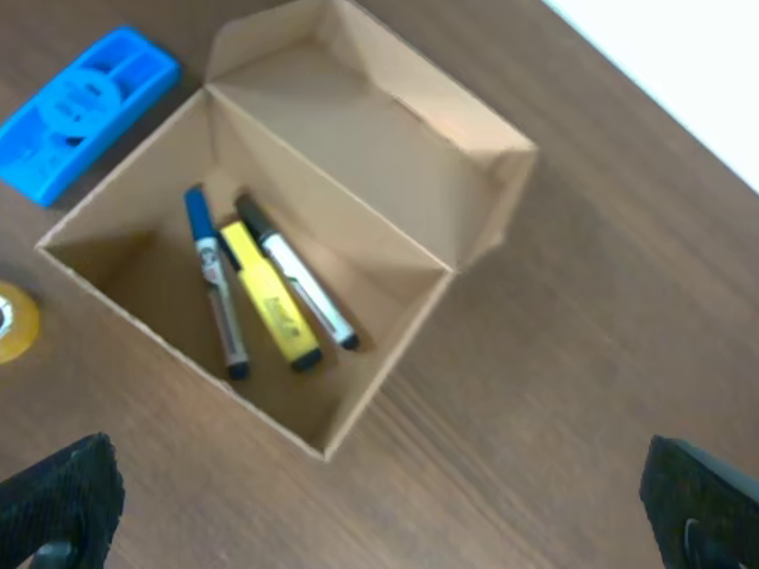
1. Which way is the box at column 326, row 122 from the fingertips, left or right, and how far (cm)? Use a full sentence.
The left/right displacement of the box at column 326, row 122 relative to the tool tip is 4.2 centimetres left.
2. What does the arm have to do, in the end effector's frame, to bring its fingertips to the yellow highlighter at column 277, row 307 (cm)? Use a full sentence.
Using the gripper's own axes, the move from the fingertips to the yellow highlighter at column 277, row 307 is 8.0 centimetres left, 12.1 centimetres down and 27.2 centimetres forward.
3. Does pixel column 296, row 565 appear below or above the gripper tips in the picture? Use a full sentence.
Pixel column 296, row 565 appears below the gripper tips in the picture.
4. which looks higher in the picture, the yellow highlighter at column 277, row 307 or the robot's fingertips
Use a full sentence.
The yellow highlighter at column 277, row 307 is higher in the picture.
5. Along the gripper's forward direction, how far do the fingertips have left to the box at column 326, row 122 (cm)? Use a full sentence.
Counting only the direction the gripper points, the box at column 326, row 122 is ahead of the jaw tips by 30.1 centimetres.
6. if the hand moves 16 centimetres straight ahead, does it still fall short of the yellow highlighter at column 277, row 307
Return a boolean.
true
